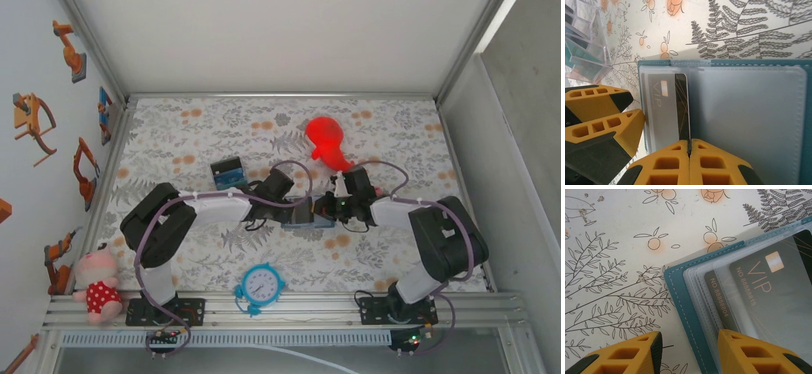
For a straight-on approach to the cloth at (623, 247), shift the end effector 1.8 inches to the left and 1.9 inches up.
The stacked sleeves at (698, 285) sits 1.3 inches from the gripper's fingertips.
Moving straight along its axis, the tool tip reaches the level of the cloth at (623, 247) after 1.2 inches.
